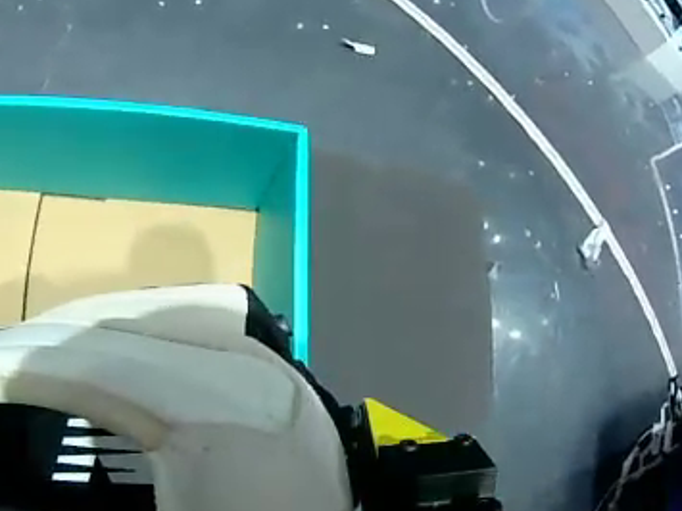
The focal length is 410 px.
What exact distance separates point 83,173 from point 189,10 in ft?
0.898

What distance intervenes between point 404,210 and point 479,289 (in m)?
0.132

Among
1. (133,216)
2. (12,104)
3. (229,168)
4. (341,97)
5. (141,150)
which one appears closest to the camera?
(12,104)

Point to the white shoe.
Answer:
[148,390]

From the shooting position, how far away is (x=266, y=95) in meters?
0.425

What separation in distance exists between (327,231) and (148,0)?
372 millimetres

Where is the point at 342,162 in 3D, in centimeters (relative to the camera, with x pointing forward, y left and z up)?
(43.8, -0.2, 10.2)

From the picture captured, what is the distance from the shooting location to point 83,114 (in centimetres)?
21.5

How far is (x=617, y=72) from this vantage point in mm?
882

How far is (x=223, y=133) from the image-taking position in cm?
25.7

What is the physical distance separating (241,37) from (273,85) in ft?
0.271

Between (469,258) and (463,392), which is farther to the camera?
(469,258)

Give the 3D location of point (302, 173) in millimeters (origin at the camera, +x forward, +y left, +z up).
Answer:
(256, 24, 52)

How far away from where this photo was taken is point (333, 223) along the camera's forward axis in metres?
0.413

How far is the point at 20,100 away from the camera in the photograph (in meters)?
0.192

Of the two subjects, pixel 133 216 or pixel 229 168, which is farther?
pixel 133 216

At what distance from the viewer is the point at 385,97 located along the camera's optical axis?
49.0 cm

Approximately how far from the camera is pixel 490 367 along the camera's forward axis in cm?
44.5
